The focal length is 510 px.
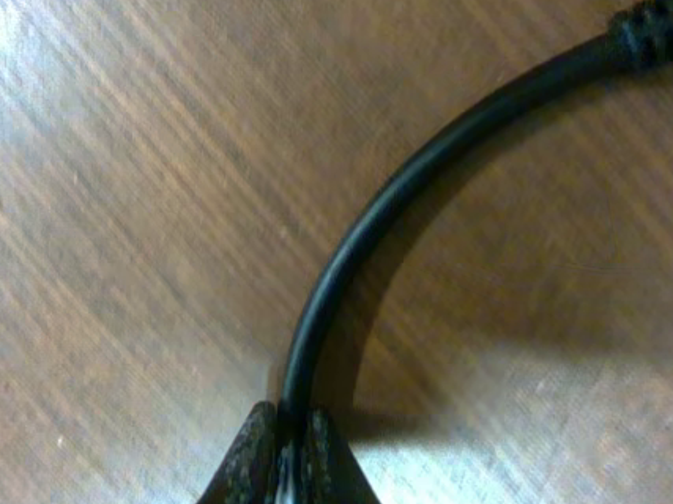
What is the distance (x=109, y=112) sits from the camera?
9.3 cm

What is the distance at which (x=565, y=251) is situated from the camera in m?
0.088

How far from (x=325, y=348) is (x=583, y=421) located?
0.155 feet

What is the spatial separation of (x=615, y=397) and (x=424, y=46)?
0.068 metres

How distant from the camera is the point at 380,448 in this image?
9.9 centimetres

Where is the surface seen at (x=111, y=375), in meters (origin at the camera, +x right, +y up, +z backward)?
(-0.047, -0.026, -0.104)

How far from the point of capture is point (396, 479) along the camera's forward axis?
10.0 cm

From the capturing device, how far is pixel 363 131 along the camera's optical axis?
8.8 centimetres

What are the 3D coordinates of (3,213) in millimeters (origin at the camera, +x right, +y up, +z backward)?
(-68, 8, -99)

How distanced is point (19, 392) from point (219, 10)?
0.297 feet

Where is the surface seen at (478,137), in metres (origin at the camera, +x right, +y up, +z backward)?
(0.023, 0.018, -0.084)

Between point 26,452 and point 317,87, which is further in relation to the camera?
point 26,452

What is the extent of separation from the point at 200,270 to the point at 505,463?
67mm

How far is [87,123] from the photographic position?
9.4 cm

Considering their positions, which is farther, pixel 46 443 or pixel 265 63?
pixel 46 443

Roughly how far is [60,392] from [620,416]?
0.109m

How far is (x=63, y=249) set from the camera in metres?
0.099

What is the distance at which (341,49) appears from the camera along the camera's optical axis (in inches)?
3.38

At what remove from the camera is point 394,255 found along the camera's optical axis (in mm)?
91

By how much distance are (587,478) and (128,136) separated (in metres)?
0.105

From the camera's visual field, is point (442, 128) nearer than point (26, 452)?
Yes
